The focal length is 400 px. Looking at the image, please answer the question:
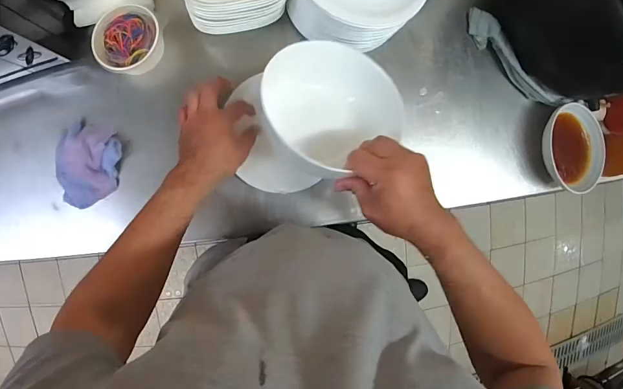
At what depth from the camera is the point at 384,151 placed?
0.438m

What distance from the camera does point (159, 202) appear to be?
0.476 m

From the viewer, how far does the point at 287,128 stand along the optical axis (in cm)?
46.4

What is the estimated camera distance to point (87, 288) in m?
0.366

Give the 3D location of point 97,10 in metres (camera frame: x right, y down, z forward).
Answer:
(-0.354, -0.319, 0.555)

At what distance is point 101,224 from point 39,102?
261mm

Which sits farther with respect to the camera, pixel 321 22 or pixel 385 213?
pixel 321 22

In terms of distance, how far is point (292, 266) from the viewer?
36.8 centimetres

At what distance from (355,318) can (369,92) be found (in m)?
0.316

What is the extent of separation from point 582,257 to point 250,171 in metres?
2.244

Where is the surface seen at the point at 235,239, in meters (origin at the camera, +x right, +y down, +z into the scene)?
(-0.131, 0.078, 0.673)

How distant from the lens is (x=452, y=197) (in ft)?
2.226

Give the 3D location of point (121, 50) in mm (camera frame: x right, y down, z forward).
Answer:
(-285, -224, 533)

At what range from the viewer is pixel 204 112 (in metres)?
0.542

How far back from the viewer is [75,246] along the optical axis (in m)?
0.619

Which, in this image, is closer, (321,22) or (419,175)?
(419,175)

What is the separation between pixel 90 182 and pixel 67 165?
0.162 feet

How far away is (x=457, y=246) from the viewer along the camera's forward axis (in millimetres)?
425

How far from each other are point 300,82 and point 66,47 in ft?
1.380

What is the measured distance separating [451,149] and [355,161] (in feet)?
1.058
